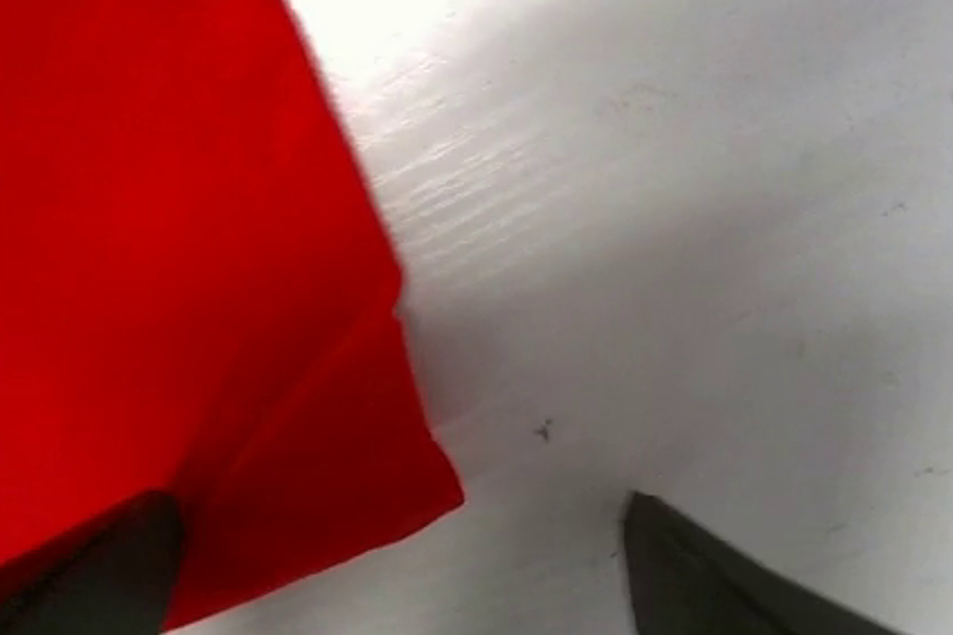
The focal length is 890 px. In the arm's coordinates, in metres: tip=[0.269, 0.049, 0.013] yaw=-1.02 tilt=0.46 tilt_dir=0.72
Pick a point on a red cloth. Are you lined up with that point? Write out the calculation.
Red cloth: at (55, 257)
Going straight down, the gripper lands at: (403, 505)
Offset right in the picture ≈ -0.055 m
Offset up in the picture ≈ 0.043 m
Picture right, in the arm's axes = (cos(yaw), sin(yaw)) = (cos(-1.02), sin(-1.02)) = (0.523, -0.852)
Picture up, in the arm's axes = (-sin(yaw), cos(yaw)) = (0.852, 0.523)
Move = offset right × picture right + offset up × picture up = -0.055 × (0.523, -0.852) + 0.043 × (0.852, 0.523) = (0.008, 0.069) m
Target = tip + move = (0.269, 0.049) + (0.008, 0.069) = (0.277, 0.118) m
Distance to move = √(0.008² + 0.069²) = 0.069 m
Lined up (within 0.02 m)? 0.069 ≥ 0.02, so no
